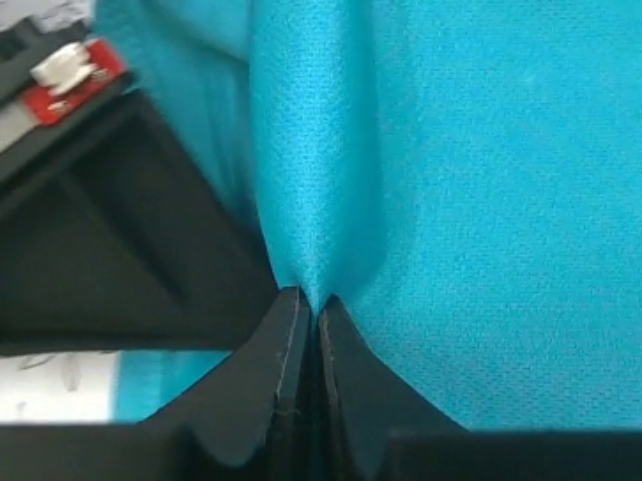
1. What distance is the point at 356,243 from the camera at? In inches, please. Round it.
I'd estimate 6 in.
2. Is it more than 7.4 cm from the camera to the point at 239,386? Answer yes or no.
yes
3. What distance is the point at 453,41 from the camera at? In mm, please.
I'd estimate 182 mm.
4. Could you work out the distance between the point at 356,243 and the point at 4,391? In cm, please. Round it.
My estimate is 12 cm.
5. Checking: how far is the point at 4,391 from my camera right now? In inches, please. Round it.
8 in.
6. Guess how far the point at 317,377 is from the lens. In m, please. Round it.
0.10 m.
